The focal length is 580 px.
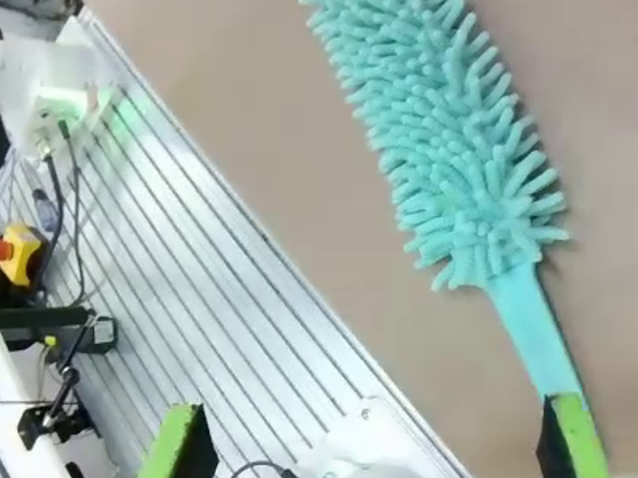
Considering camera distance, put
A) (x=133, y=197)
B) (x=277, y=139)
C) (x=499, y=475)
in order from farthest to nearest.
(x=133, y=197)
(x=277, y=139)
(x=499, y=475)

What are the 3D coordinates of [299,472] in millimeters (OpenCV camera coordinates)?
(-24, 264, 619)

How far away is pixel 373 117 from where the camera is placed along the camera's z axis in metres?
0.392

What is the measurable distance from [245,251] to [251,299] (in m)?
0.057

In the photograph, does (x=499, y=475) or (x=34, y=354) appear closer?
(x=499, y=475)

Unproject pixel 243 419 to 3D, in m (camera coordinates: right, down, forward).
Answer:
(-0.092, 0.217, 0.671)

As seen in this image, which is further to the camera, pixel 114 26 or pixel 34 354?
pixel 34 354

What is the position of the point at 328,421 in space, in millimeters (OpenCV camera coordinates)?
(9, 199, 609)

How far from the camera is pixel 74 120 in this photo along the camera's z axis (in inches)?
33.17

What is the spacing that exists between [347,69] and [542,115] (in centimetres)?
14.1

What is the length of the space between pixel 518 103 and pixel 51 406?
2.288 feet

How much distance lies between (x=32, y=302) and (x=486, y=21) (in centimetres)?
84.5

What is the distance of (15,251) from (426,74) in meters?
0.778

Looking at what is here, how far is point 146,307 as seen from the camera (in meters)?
0.768

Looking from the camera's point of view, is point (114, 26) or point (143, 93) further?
point (143, 93)

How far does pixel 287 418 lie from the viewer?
2.090 ft

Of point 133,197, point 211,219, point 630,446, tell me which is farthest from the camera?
point 133,197

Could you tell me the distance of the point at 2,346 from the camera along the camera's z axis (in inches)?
32.29

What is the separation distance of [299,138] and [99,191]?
48.2cm

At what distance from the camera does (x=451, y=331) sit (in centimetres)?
39.4

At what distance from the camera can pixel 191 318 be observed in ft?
2.369

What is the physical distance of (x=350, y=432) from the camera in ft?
1.922

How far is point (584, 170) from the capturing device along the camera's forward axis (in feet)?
1.145
